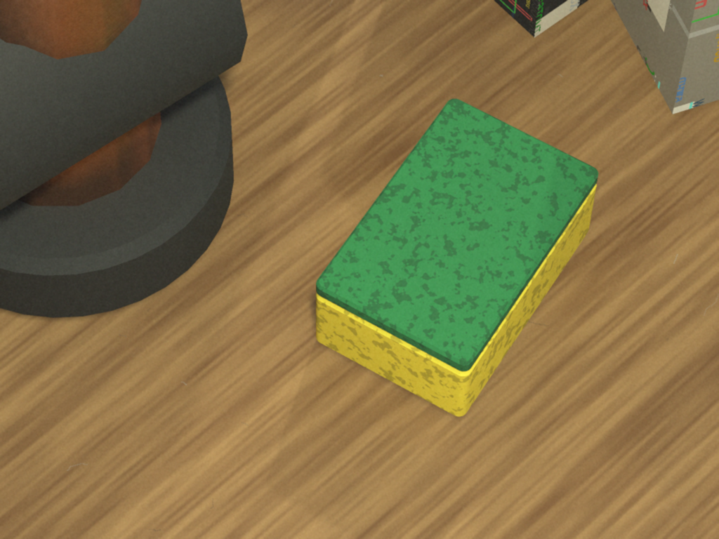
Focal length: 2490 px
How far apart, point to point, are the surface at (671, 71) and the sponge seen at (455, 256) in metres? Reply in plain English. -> They're about 0.120 m apart.
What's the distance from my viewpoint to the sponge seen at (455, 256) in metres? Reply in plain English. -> 0.809 m, roughly.
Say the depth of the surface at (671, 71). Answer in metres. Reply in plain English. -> Depth: 0.872 m.
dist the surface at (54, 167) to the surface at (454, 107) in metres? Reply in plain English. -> It's about 0.146 m.
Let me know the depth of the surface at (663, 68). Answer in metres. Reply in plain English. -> It's roughly 0.879 m from the lens.
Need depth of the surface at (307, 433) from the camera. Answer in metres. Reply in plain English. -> It's roughly 0.816 m from the lens.
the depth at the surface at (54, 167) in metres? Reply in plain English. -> That's 0.772 m.
